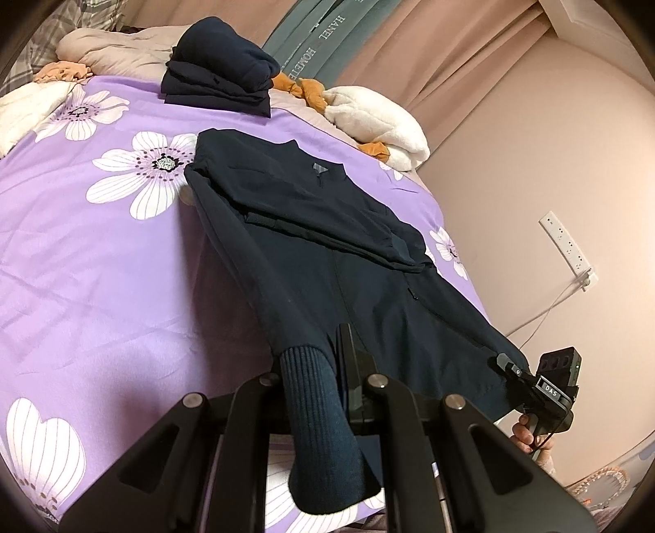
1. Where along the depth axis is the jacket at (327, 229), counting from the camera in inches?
15.6 inches
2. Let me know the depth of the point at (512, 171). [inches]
40.1 inches
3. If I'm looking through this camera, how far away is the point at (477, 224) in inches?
46.5 inches
